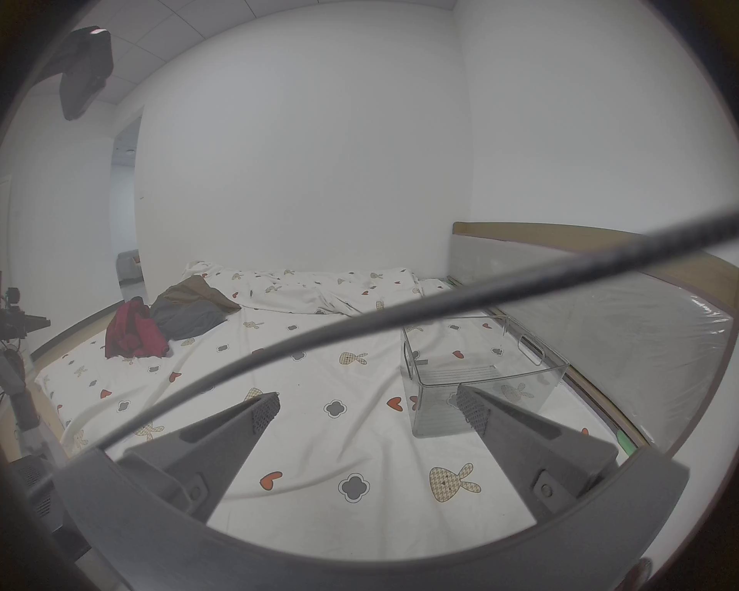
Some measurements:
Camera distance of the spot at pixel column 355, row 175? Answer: approx. 1.20 m
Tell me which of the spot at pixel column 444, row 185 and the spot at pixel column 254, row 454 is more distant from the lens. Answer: the spot at pixel column 444, row 185
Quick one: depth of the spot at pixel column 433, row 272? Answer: approx. 1.42 m
